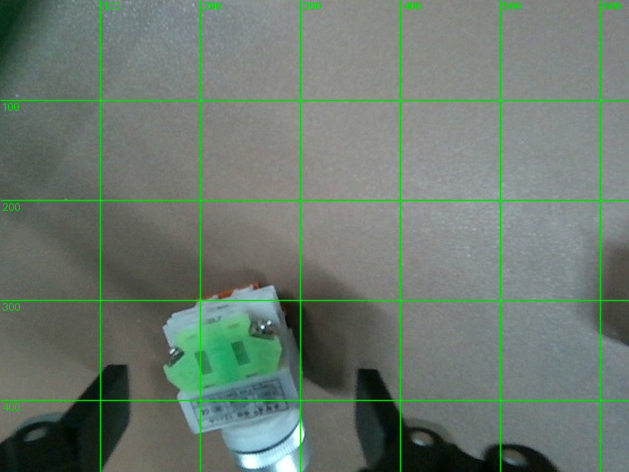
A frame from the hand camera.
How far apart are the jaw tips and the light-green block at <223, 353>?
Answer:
Approximately 1.6 in
